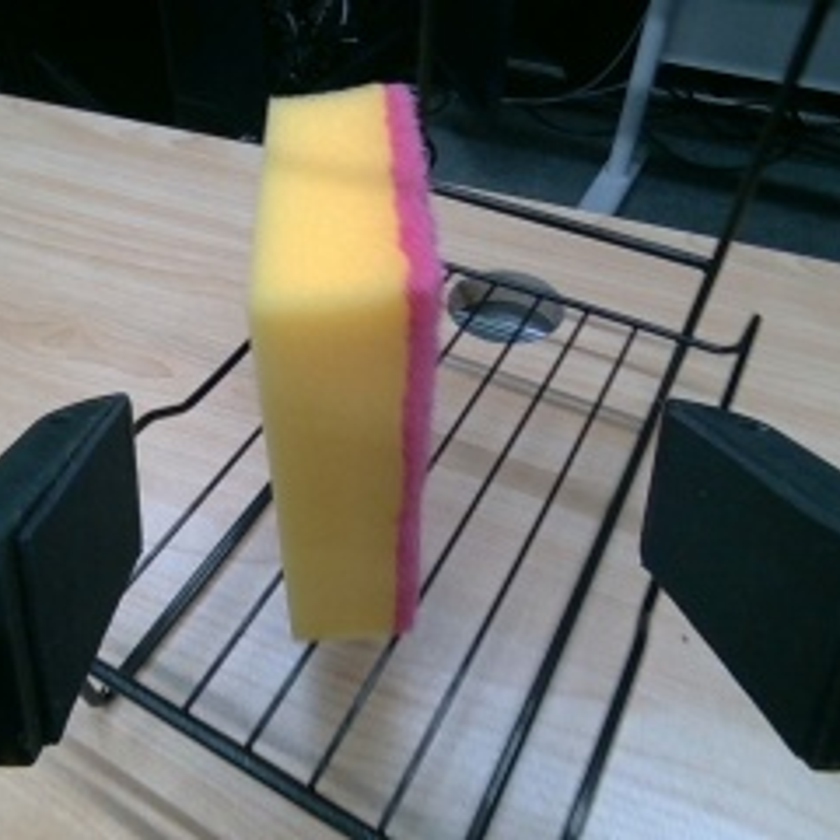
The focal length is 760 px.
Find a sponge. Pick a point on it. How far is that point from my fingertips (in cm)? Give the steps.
Where the fingertips would meet: at (391, 464), depth ~ 11.2 cm
Sponge: at (344, 288), depth ~ 11.5 cm
Forward = object depth - fingertip depth = 11.5 - 11.2 = 0.3 cm
Right of the fingertips ~ -0.7 cm
Down from the fingertips ~ -2.6 cm
Straight-line distance = sqrt(forward**2 + right**2 + down**2) = sqrt(0.3**2 + (-0.7)**2 + (-2.6)**2) = 2.7 cm
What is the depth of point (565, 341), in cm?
31.4
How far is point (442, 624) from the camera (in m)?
0.232
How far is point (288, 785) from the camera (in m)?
0.159
